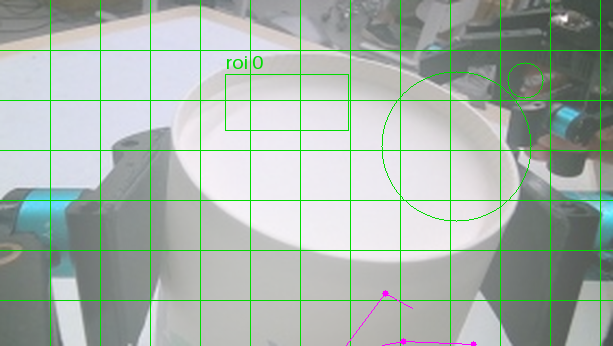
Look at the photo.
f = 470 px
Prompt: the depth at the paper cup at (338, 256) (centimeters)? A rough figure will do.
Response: ~7 centimetres

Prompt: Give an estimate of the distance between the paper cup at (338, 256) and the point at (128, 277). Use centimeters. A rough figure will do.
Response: ~4 centimetres

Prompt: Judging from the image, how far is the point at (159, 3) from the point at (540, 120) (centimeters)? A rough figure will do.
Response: ~229 centimetres

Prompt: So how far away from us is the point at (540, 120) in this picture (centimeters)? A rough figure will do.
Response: ~25 centimetres

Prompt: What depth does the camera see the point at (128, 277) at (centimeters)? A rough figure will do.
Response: ~8 centimetres

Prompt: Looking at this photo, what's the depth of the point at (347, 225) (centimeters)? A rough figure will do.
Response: ~7 centimetres

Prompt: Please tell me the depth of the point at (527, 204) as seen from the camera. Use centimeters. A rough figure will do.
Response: ~9 centimetres

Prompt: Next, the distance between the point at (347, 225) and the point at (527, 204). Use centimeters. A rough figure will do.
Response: ~3 centimetres

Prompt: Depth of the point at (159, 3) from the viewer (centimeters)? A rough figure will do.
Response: ~222 centimetres

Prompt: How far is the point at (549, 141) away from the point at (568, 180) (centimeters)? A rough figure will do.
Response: ~14 centimetres

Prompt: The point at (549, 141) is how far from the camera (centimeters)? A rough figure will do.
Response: ~33 centimetres

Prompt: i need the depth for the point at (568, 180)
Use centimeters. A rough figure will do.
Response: ~45 centimetres

